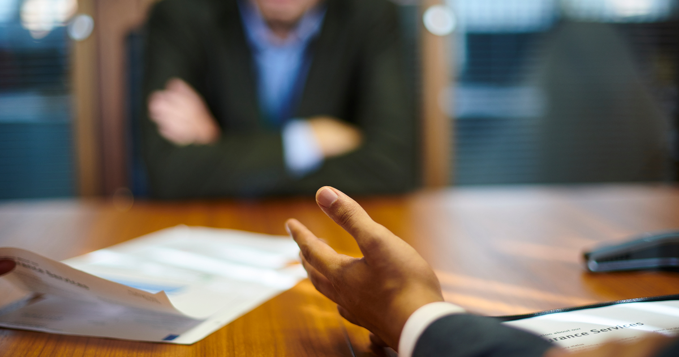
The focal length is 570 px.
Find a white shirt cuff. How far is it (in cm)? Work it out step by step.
Pixel: (301, 149)
Edge pixels: (295, 120), (305, 173)
Size in the image = √((305 - 295)² + (173 - 120)²) = 54 px
Physical size ≈ 9.5 cm
Depth = focal length · physical size / size in the image = 570 · 9.5 / 54 = 100.3 cm
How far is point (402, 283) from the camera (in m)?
0.366
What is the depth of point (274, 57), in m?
1.296
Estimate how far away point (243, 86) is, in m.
1.242
